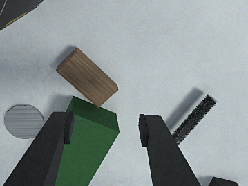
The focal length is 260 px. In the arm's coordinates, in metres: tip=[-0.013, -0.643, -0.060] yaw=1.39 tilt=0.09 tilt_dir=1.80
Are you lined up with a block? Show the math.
Block: at (87, 77)
Where the gripper would land: (102, 84)
Gap right in the picture ≈ -0.009 m
Gap up in the picture ≈ 0.003 m
Picture right, in the arm's axes = (cos(yaw), sin(yaw)) = (cos(1.39), sin(1.39)) = (0.180, 0.984)
Picture up, in the arm's axes = (-sin(yaw), cos(yaw)) = (-0.984, 0.180)
Move = gap right × picture right + gap up × picture up = -0.009 × (0.180, 0.984) + 0.003 × (-0.984, 0.180) = (-0.005, -0.008) m
Goal = tip + move = (-0.013, -0.643) + (-0.005, -0.008) = (-0.018, -0.651) m
Length of the move = √((-0.005)² + (-0.008)²) = 0.009 m
Lined up (within 0.02 m)? 0.009 < 0.02, so yes
